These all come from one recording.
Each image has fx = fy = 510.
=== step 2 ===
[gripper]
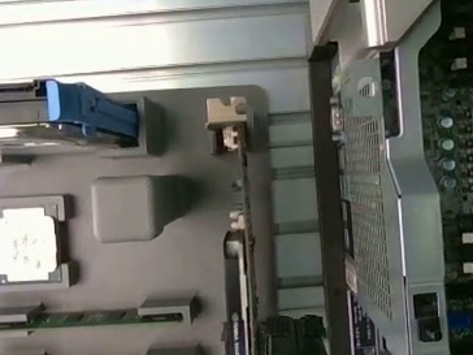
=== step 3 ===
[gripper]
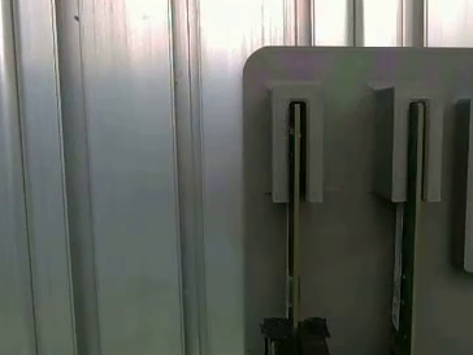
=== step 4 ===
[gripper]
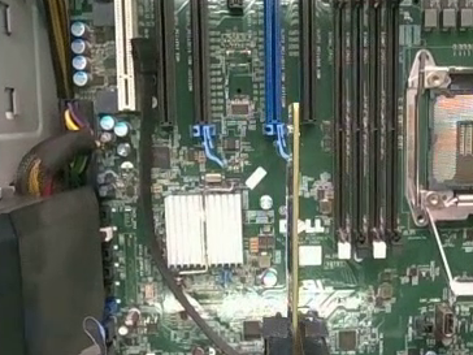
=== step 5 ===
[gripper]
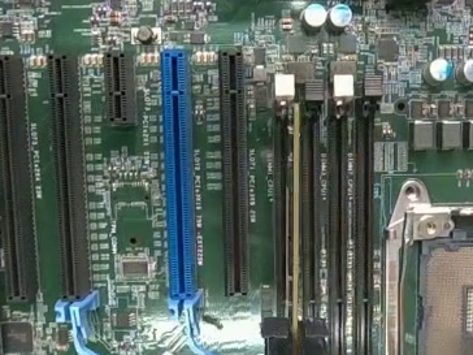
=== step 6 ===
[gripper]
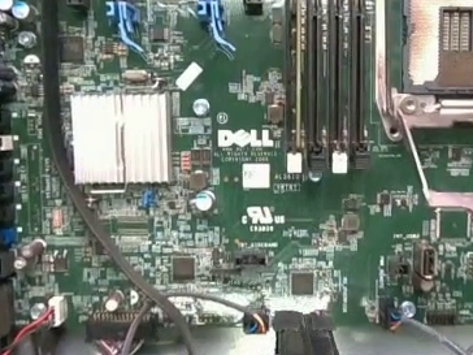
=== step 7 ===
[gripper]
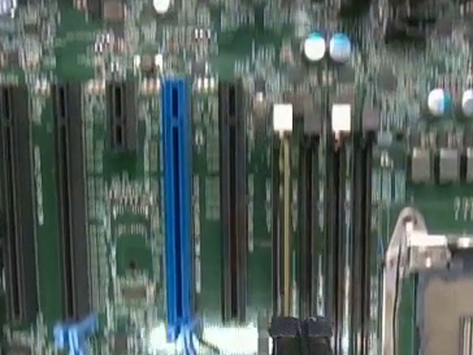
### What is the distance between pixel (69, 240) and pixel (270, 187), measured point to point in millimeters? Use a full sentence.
The Euclidean distance from pixel (69, 240) to pixel (270, 187) measures 79 mm.

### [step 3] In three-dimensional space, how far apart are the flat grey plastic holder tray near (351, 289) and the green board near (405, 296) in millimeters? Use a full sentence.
The estimated distance from the green board near (405, 296) to the flat grey plastic holder tray near (351, 289) is 22 mm.

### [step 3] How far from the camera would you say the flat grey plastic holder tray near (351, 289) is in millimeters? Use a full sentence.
The camera sees the flat grey plastic holder tray near (351, 289) at a depth of 178 mm.

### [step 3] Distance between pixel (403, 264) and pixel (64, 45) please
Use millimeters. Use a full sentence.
The distance of pixel (403, 264) from pixel (64, 45) is about 138 mm.

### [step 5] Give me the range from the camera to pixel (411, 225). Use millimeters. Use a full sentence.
The distance between the camera and pixel (411, 225) comes out to 192 mm.

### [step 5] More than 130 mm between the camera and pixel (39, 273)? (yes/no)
Yes.

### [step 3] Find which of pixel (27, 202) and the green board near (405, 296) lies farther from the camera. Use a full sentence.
When pixel (27, 202) and the green board near (405, 296) are compared by camera distance, the farther is pixel (27, 202).

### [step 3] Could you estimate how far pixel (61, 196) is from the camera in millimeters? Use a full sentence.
The z-distance from the camera to pixel (61, 196) is 186 mm.

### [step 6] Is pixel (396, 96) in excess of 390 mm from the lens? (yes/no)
No.

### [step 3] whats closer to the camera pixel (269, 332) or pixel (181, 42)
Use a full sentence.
Between pixel (269, 332) and pixel (181, 42), the one that comes first in depth is pixel (269, 332).

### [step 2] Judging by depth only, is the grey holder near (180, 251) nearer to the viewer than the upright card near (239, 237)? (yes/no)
No.

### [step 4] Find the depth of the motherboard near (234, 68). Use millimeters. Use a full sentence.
The camera depth at the motherboard near (234, 68) is 297 mm.

